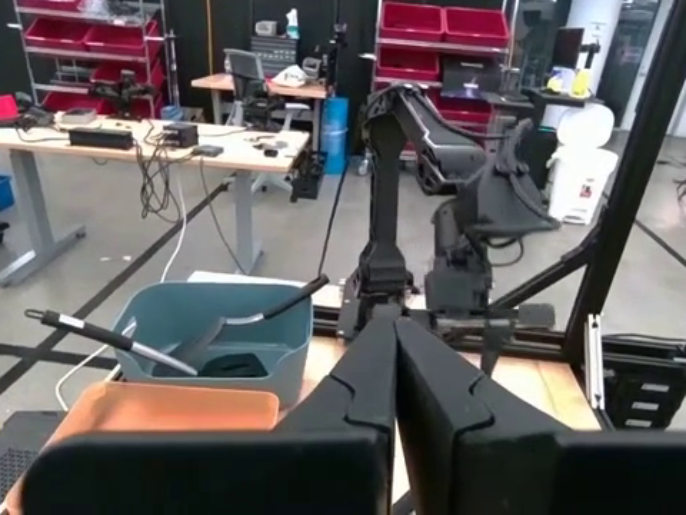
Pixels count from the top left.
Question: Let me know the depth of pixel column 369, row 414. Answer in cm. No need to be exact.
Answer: 6

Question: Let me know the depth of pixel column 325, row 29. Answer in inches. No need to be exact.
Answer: 179

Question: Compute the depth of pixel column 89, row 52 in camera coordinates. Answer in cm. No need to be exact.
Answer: 442

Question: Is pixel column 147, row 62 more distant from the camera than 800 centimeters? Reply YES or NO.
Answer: NO

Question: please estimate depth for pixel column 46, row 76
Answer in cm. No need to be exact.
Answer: 472

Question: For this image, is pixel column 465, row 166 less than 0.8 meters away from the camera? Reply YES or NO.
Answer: YES

